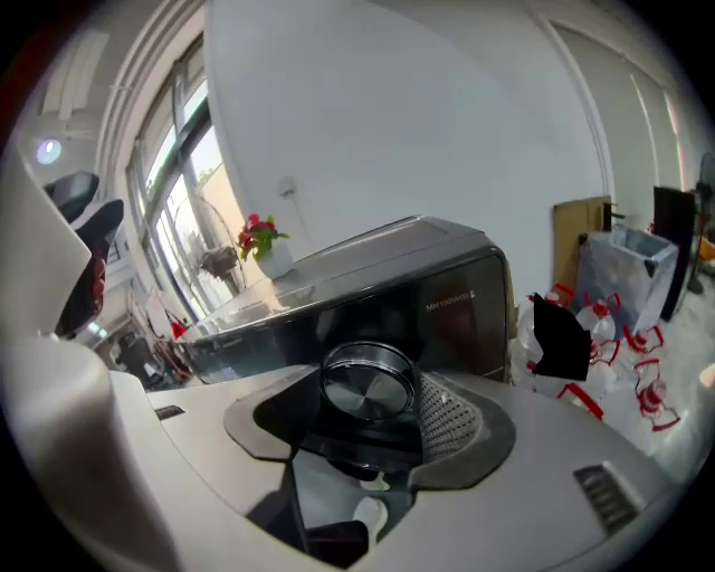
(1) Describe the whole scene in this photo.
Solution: A wide fisheye view shows a white room with a large dark grey appliance in the middle and a round metallic dial in front of it. Tall windows are on the left, while boxes and clear containers sit on the floor to the right. Pale grey parts of the camera's own device fill the foreground.
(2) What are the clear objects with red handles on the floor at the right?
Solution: Plastic bottles or jugs
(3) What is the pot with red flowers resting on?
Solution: The flower pot is on top of the large dark grey box-shaped appliance.
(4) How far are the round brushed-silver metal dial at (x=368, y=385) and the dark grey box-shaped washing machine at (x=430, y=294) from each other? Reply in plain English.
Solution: Somewhere around 6.5 centimeters.
